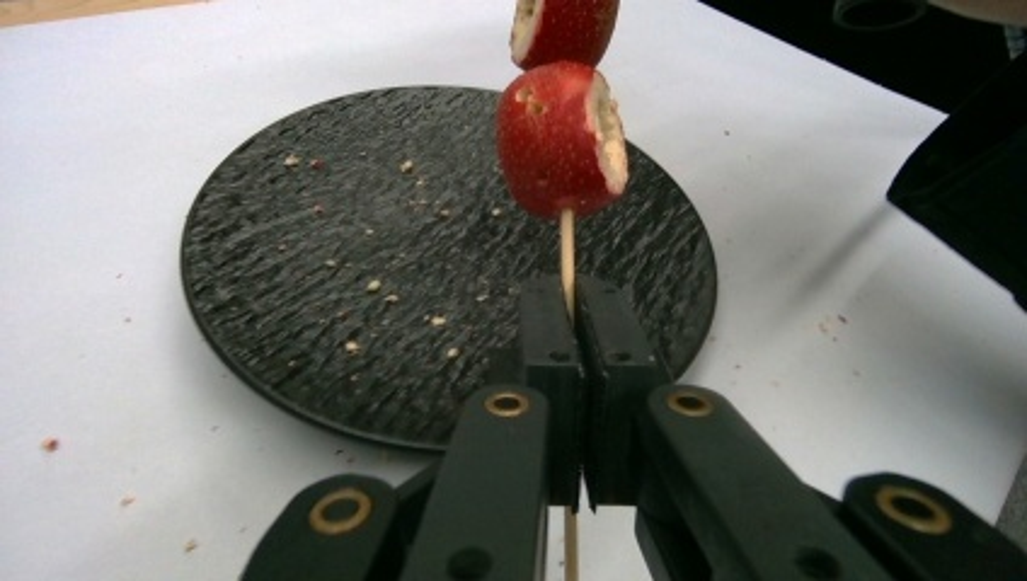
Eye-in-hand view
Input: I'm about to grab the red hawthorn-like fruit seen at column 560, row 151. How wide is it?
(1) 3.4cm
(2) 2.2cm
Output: 2
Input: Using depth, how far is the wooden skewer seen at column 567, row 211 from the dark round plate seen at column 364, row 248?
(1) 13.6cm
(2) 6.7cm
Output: 1
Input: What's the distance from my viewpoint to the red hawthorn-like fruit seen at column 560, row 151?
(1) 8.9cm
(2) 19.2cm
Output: 1
